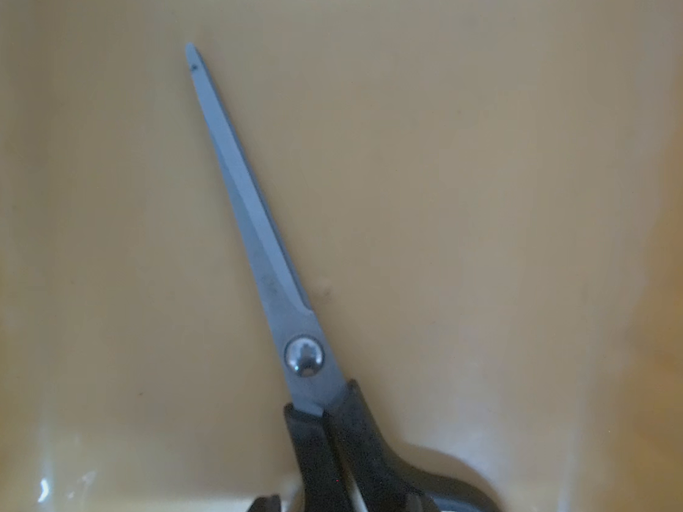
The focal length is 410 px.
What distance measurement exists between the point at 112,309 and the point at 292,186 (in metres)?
0.048

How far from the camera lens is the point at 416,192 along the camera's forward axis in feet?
0.292

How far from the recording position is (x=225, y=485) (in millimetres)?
99

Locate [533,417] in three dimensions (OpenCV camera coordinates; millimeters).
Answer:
(46, 36, 96)

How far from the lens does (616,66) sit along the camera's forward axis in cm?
8.5

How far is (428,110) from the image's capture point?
87 millimetres

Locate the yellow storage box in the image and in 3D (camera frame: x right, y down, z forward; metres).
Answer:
[472, 148], at (0.028, -0.021, 0.088)

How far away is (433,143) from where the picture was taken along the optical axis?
0.088m

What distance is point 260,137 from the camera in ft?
0.288

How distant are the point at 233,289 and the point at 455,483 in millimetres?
69

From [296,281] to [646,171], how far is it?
0.258 ft

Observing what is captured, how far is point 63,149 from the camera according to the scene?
0.089 m

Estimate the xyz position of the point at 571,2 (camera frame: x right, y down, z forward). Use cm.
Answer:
(4.6, -4.7, 8.4)

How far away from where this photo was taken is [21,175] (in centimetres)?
8.9

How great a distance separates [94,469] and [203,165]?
0.241ft
